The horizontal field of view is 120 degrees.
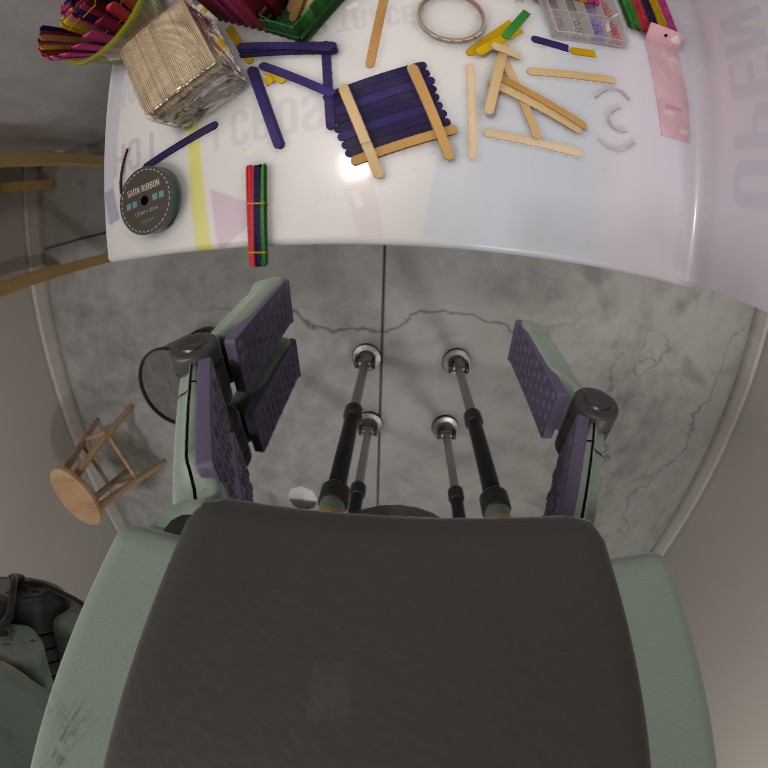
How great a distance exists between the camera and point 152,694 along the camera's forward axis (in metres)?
0.012

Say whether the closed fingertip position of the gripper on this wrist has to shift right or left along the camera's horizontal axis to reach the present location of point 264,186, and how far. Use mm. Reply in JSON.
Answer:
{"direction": "left", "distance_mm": 132}

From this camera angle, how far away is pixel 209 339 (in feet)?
0.298

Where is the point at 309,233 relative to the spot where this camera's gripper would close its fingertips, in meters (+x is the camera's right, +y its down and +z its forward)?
(-0.086, -0.146, 0.228)

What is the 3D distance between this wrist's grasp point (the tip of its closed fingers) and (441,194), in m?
0.277

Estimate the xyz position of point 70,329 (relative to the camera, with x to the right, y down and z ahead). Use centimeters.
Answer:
(-142.3, -24.7, 121.8)

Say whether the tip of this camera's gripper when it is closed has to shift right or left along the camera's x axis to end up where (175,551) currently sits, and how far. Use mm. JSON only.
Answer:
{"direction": "left", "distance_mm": 21}

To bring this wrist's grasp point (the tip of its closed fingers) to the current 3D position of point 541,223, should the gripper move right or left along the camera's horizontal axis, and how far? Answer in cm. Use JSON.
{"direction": "right", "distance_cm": 16.1}

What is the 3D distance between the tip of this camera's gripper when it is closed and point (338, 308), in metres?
1.048

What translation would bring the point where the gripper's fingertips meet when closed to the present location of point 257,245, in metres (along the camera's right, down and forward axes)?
(-0.142, -0.135, 0.225)

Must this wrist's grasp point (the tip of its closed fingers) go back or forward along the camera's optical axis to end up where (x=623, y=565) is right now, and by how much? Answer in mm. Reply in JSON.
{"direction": "back", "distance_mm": 94}

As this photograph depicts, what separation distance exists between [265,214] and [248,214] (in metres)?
0.019

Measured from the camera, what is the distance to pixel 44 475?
1.148 m

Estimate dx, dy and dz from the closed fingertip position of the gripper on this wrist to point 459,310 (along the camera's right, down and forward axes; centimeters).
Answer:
(23.2, -22.0, 99.3)

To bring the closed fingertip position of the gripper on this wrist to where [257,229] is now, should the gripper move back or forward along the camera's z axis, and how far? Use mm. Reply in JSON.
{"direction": "forward", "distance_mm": 218}

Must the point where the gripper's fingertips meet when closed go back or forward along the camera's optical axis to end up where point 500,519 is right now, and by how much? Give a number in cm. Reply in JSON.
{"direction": "back", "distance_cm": 10.9}

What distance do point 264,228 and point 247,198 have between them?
0.129 feet

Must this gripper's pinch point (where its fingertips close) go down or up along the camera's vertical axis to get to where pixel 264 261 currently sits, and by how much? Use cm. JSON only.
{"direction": "up", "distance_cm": 11.9}

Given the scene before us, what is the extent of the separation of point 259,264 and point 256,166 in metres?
0.109

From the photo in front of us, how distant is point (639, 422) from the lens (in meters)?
1.259
